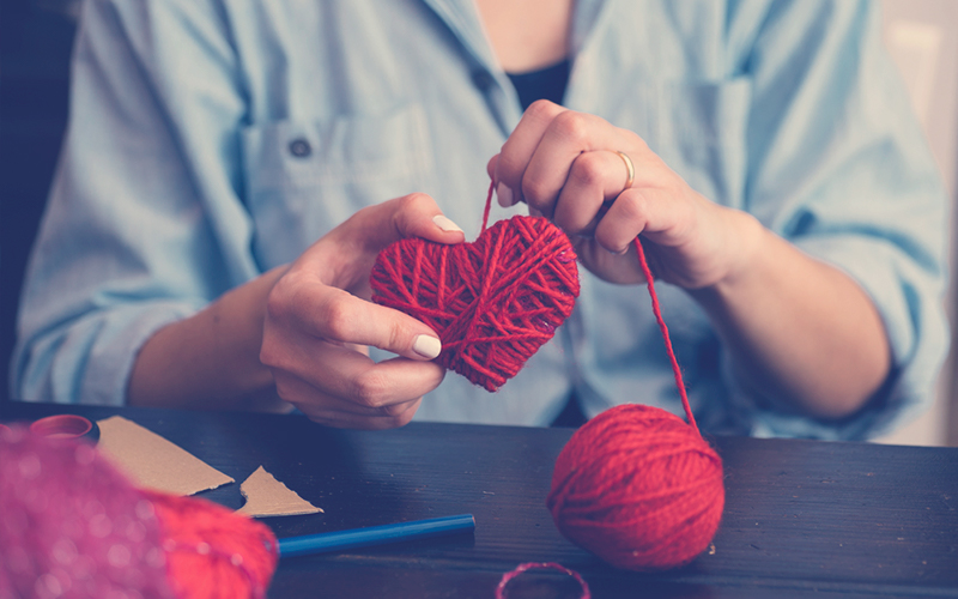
For this image, determine the depth of the red yarn ball @ (638,489). Give it in centimetres. Digits only.
30.3
Is the breadth of the heart-shaped craft smaller than 4.8 cm?
Nope.
Hey, how wide's the red yarn ball @ (638,489)? Give it in centimetres. Digits only.
6.2
For a two-finger grasp, how wide is the blue pencil? Give it in centimetres. Digits only.
0.7
